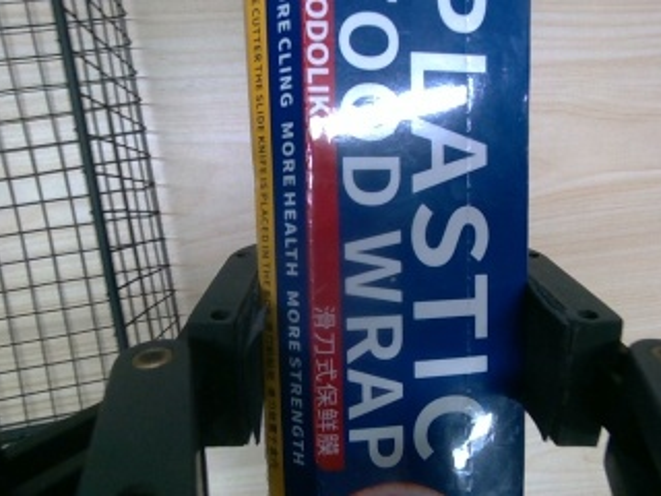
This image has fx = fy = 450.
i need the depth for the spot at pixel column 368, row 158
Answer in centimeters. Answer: About 7.4 cm.
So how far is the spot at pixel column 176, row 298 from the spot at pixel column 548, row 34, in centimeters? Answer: About 23.5 cm.
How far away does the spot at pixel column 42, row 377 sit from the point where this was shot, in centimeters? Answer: About 22.2 cm.
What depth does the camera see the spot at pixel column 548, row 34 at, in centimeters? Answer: About 23.0 cm.
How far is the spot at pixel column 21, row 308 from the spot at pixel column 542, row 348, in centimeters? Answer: About 23.4 cm.
